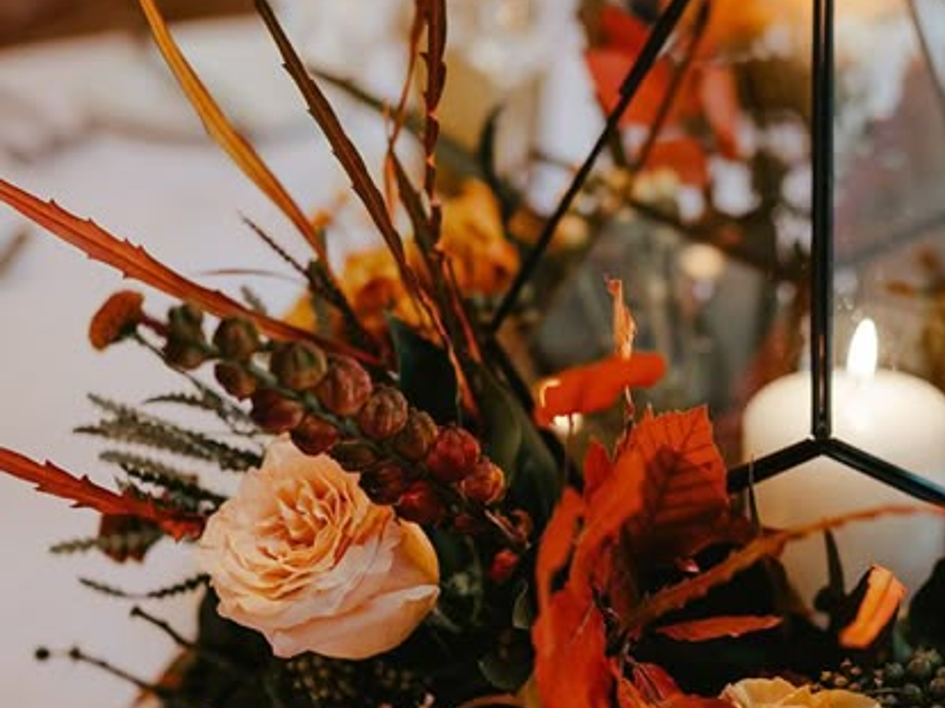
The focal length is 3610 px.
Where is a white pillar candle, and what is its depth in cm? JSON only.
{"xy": [845, 488], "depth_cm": 113.2}
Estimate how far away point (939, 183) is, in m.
1.212
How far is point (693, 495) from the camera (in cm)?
102.8
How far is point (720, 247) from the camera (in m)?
1.293
